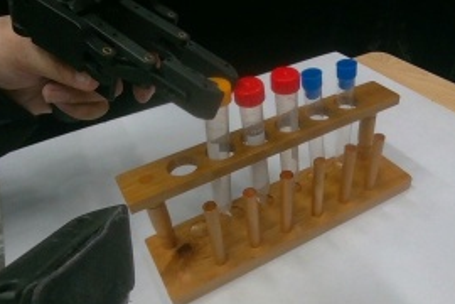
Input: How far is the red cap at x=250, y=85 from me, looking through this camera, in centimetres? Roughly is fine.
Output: Close to 24 cm.
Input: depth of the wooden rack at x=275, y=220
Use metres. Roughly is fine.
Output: Maybe 0.31 m.
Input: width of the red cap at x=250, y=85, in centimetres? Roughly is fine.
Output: I'd estimate 2 cm.
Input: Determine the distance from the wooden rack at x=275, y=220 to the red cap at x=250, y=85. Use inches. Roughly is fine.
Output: Just about 5 in.
